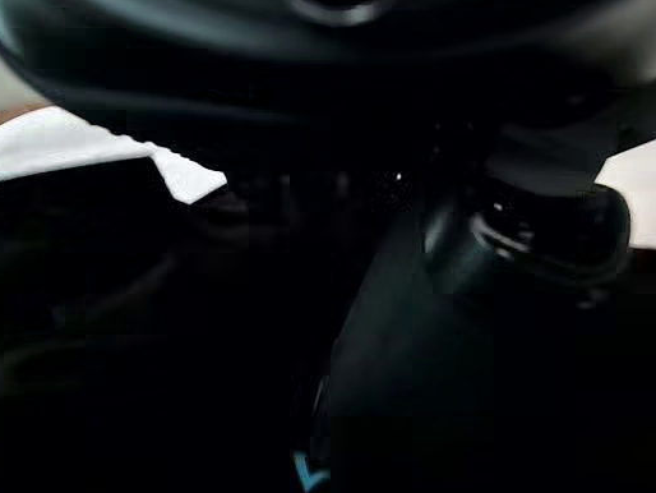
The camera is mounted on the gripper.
Measured in 3D, the distance from pixel (351, 327) to pixel (587, 194) is 49 mm.
Straight-line distance, pixel (402, 194) to pixel (454, 339): 31 mm.
Pixel (82, 24) sits 53 mm from the camera.
Along the camera's viewing axis, pixel (351, 327) is 77 mm out.
The vector from pixel (82, 24) to pixel (453, 253) has a length of 60 mm.
The estimated depth of pixel (587, 194) from the camera is 64 mm.
Pixel (402, 194) appears at a camera distance of 78 mm.
